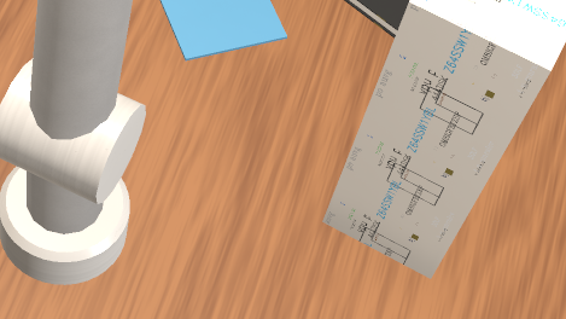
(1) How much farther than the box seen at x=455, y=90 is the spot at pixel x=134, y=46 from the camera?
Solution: Roughly 18.7 centimeters.
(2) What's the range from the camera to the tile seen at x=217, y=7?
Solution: Roughly 84.4 centimeters.
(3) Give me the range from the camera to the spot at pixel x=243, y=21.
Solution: Roughly 84.2 centimeters.
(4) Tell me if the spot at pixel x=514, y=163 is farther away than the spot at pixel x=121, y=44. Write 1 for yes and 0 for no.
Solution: 1
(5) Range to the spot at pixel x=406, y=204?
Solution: Roughly 72.1 centimeters.
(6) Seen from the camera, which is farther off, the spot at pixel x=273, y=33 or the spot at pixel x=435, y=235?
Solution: The spot at pixel x=273, y=33.
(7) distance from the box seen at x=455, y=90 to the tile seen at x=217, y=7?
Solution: Roughly 25.5 centimeters.
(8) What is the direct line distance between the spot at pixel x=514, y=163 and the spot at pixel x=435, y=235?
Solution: Roughly 11.5 centimeters.
